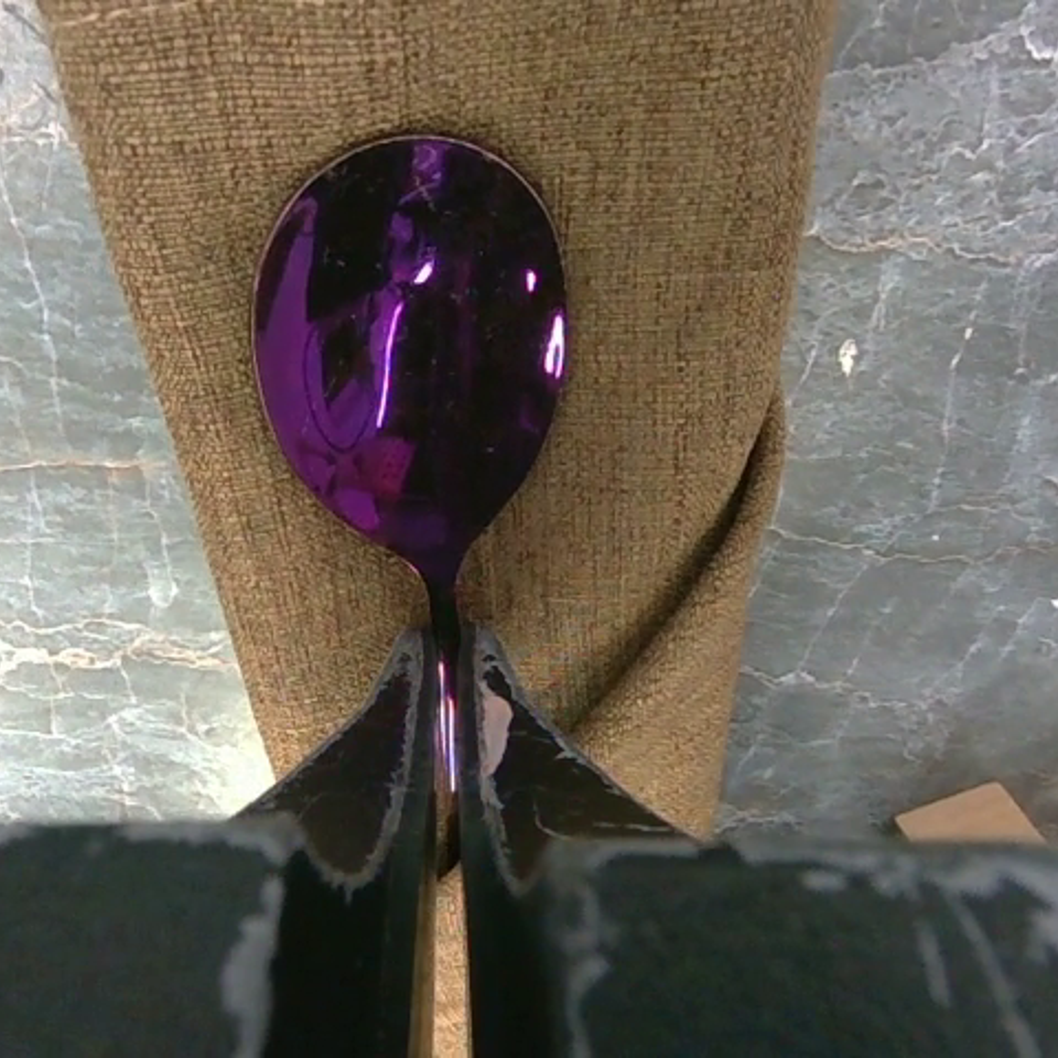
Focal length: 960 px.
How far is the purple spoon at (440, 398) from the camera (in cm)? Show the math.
Physical size ≈ 4.1 cm
Endpoints: (254, 324), (543, 439)
Apparent size = sqrt((543 - 254)^2 + (439 - 324)^2) = 311 px
Depth = focal length * physical size / apparent size = 960 * 4.1 / 311 = 12.7 cm
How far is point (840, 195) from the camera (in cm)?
13.9
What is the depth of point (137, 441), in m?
0.146
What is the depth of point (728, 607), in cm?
16.8
